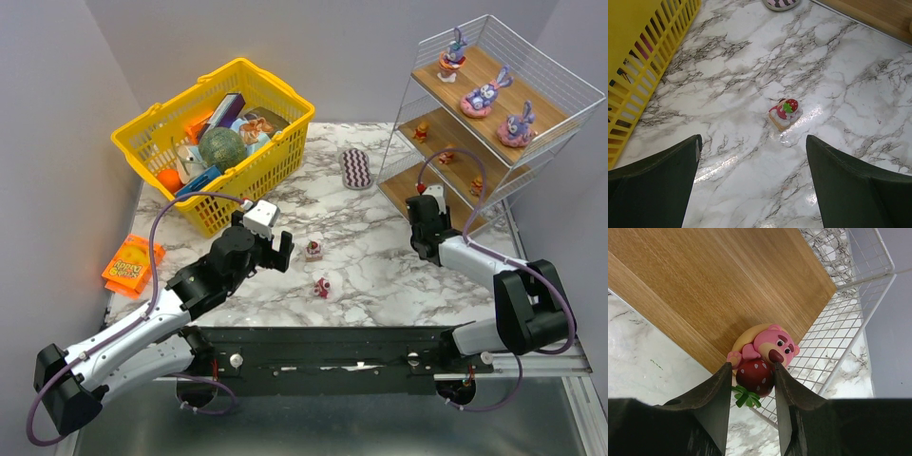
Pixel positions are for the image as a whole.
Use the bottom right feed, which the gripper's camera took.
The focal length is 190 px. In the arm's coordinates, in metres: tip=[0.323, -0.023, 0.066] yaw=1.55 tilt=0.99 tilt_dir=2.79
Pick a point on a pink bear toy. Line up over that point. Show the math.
Pink bear toy: at (769, 346)
Spot straight below the gripper: (753, 367)
Gap right in the picture ≈ 0.012 m
Gap up in the picture ≈ 0.016 m
Picture right, in the arm's axes = (cos(yaw), sin(yaw)) = (cos(1.55), sin(1.55)) = (0.021, 1.000)
Picture up, in the arm's axes = (-sin(yaw), cos(yaw)) = (-1.000, 0.021)
Move = gap right · picture right + gap up · picture up = 0.012 · (0.021, 1.000) + 0.016 · (-1.000, 0.021) = (-0.016, 0.012) m
New position = tip + move = (0.323, -0.023) + (-0.016, 0.012) = (0.307, -0.011) m
Distance to move = √((-0.016)² + 0.012²) = 0.02000 m
Lined up to begin with (within 0.02 m)? 0.02000 ≥ 0.02, so no
